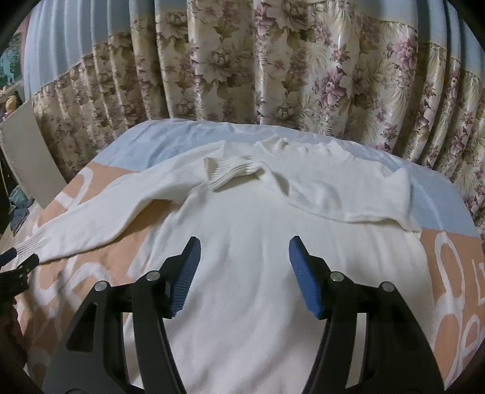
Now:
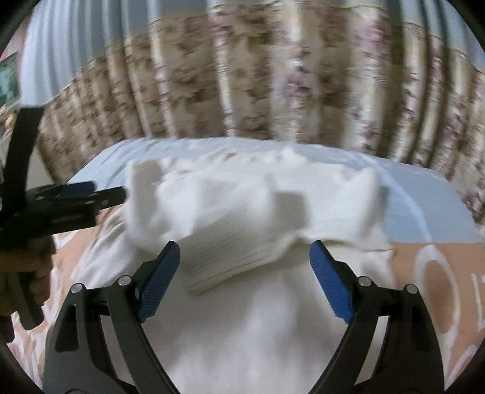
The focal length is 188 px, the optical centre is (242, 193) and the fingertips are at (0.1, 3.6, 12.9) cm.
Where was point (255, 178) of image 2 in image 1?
[313, 168]
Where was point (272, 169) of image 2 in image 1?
[326, 161]
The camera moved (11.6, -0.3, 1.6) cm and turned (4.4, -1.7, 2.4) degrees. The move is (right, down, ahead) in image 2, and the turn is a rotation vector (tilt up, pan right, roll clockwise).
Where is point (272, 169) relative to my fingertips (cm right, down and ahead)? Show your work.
Match in image 1: (326, 161)
Lens distortion: too large to triangulate
Depth by eye ≈ 30.5 cm
Right of the camera = (x - centre x) × depth / focal length = (272 - 242) × 30.5 / 188 = 4.9 cm
Down from the camera = (y - centre y) × depth / focal length = (169 - 193) × 30.5 / 188 = -3.9 cm
From the fingertips = (right, down, depth) - fingertips = (4.9, -3.9, 30.5) - (0.1, 3.6, 12.9) = (4.8, -7.5, 17.6) cm
If I closed now, would that point be between the fingertips? no
